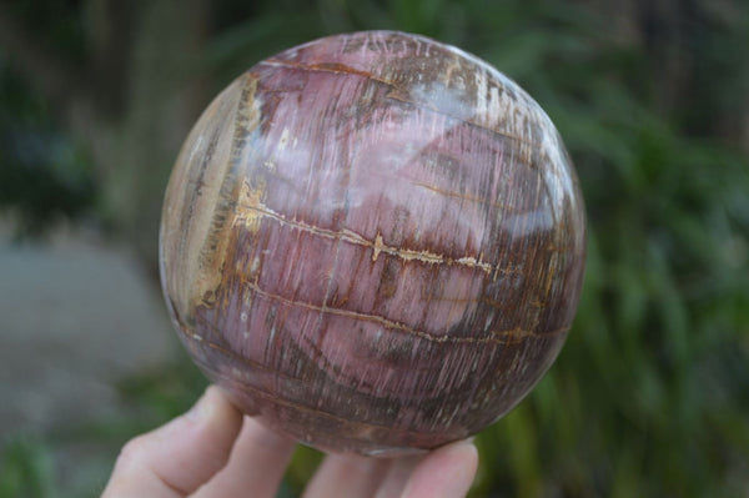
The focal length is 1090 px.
> Determine whether the petrified wood sphere @ x=375, y=242 is narrower than 200 mm. (yes/no)
Yes
> What's the z-distance of the petrified wood sphere @ x=375, y=242 from the camera?
274 mm
